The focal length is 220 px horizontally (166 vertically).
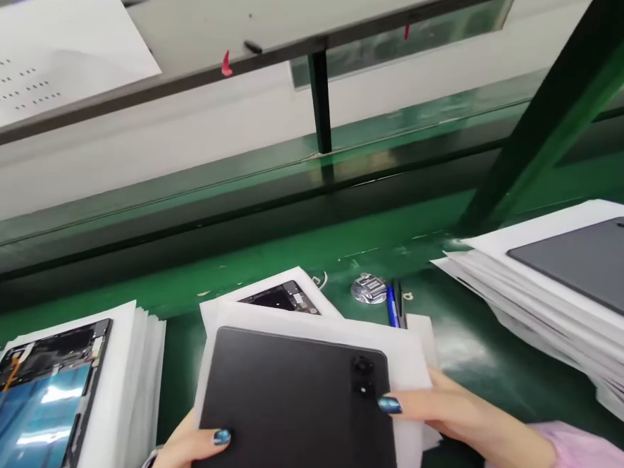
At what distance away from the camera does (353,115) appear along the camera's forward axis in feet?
4.759

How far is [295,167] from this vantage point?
2.822 feet

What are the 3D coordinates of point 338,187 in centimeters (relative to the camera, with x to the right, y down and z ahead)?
(7.2, -19.1, 71.5)

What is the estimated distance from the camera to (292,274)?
397 millimetres

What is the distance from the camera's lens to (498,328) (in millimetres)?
379

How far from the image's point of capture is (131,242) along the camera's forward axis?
564mm

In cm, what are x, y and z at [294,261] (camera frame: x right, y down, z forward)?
(-4.2, 7.7, 47.5)

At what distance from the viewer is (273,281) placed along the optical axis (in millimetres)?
384

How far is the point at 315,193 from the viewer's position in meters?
0.717

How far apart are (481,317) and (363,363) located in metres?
0.290

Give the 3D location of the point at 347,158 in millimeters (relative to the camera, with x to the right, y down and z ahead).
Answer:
(140, -438, 1008)

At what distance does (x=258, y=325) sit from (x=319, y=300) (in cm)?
15.7

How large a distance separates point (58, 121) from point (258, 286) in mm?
640

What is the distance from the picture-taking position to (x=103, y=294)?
43.9 centimetres

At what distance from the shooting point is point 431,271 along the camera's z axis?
44.4cm
